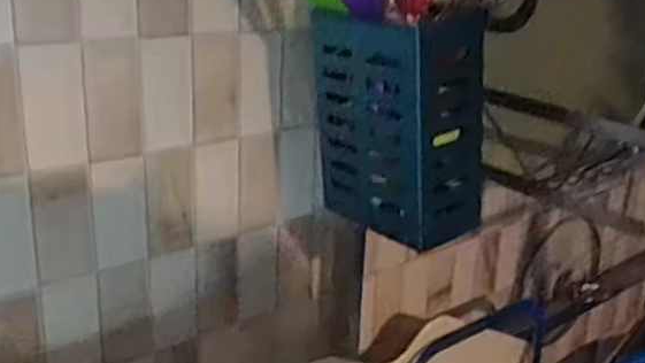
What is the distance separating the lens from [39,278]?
18.18 inches

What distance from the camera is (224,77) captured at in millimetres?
510

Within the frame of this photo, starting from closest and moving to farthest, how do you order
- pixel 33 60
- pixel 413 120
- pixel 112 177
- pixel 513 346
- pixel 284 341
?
pixel 413 120 → pixel 33 60 → pixel 112 177 → pixel 284 341 → pixel 513 346

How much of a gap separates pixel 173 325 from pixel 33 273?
11.5 centimetres

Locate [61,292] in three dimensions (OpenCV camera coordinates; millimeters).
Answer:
(-166, 71, 473)

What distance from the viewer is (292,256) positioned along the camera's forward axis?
600 mm

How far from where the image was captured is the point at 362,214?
1.451 ft

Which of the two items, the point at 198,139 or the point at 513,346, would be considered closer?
the point at 198,139

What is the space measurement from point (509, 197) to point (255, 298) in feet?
1.042

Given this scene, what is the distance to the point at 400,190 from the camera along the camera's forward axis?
1.335 feet

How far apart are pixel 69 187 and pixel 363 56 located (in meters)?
0.200

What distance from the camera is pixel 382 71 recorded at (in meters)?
0.393

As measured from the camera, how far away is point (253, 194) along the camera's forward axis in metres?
0.555

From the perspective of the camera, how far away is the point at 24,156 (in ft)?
1.429

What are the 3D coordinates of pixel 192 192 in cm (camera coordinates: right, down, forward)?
(-9.1, 0.8, 52.0)

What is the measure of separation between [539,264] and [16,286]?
629 millimetres

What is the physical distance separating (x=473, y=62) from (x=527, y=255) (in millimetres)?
487

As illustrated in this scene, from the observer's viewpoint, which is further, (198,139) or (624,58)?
(198,139)

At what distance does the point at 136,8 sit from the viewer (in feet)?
1.494

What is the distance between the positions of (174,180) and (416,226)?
0.607 feet

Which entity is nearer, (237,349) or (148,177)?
(148,177)

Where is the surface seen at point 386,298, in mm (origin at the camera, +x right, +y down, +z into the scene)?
(61, 110, 695)

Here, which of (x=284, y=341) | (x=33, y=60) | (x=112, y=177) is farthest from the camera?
(x=284, y=341)
